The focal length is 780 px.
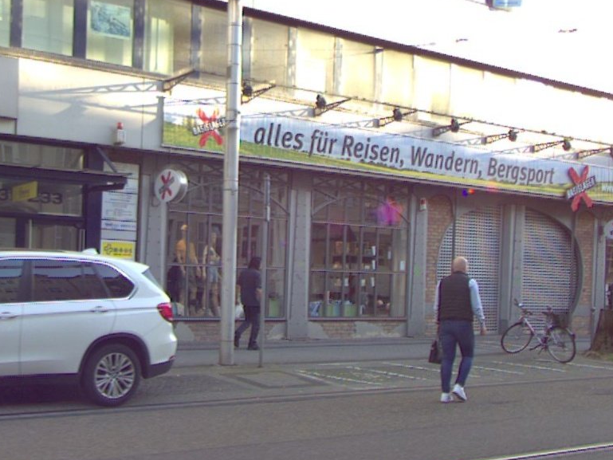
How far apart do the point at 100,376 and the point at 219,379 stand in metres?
2.19

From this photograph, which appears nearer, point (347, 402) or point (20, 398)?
point (20, 398)

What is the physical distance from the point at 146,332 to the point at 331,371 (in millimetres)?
3862

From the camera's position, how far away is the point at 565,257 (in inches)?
961

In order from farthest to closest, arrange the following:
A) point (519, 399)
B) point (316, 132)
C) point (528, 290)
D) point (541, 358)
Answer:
point (528, 290), point (316, 132), point (541, 358), point (519, 399)

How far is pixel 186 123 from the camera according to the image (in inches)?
603

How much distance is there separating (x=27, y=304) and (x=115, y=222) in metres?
6.83

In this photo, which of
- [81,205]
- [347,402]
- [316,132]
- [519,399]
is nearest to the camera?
[347,402]

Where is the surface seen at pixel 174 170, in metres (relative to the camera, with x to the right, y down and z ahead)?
(-2.48, -1.08, 14.68)

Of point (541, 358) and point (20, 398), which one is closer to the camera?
point (20, 398)

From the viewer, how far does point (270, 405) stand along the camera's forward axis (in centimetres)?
871

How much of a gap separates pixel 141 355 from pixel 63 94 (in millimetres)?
6387

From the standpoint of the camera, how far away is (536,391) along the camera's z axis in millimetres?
11175

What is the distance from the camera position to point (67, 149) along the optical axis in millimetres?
14994

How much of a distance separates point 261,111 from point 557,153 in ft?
32.9

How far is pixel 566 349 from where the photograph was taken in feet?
53.9

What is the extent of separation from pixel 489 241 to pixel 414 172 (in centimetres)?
415

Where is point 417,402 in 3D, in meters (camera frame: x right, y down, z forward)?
(1.26, 1.96, 9.60)

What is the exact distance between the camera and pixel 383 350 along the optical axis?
15.3 meters

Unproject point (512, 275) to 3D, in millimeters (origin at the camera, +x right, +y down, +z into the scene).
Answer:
(5396, 1221, 22729)

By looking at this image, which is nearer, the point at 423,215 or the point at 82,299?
the point at 82,299

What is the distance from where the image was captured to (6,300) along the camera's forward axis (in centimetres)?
809

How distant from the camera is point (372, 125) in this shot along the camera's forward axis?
18.6m
